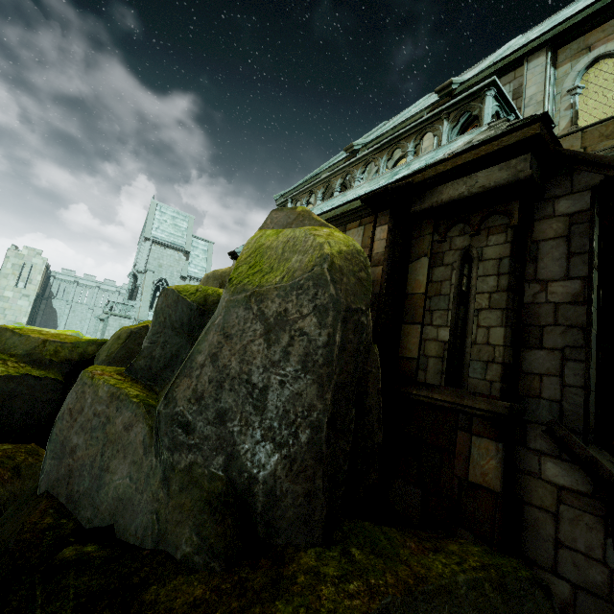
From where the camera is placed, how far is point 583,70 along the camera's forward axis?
7.55 meters

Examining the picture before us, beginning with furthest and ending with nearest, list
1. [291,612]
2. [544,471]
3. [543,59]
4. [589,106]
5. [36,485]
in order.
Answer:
[589,106] → [543,59] → [544,471] → [36,485] → [291,612]

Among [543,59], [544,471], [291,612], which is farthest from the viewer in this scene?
[543,59]

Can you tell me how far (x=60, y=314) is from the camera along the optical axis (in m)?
60.3

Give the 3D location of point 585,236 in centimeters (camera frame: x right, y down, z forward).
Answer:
(401, -102, 442)

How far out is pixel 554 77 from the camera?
8039mm

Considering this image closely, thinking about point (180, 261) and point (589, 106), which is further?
point (180, 261)

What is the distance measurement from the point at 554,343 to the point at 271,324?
13.6 feet

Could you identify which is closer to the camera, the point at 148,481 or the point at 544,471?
the point at 148,481

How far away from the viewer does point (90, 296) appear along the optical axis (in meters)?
63.5

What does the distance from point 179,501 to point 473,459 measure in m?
4.01

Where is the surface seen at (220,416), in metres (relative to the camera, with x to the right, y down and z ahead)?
(-0.82, 1.04, 2.91)

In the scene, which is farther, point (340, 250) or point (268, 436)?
point (340, 250)

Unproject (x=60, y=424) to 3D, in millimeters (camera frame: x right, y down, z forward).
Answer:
(-2971, 1419, 3707)

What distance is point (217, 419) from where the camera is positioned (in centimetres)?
291

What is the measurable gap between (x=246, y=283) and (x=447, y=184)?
15.2 ft

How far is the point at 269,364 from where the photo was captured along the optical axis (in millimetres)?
2871

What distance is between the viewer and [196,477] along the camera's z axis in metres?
2.79

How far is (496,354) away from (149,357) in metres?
5.02

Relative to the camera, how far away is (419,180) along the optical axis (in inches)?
241

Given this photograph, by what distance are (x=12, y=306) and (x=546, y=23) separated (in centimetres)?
6520

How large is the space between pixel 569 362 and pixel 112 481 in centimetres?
575

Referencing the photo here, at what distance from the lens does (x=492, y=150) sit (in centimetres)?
505
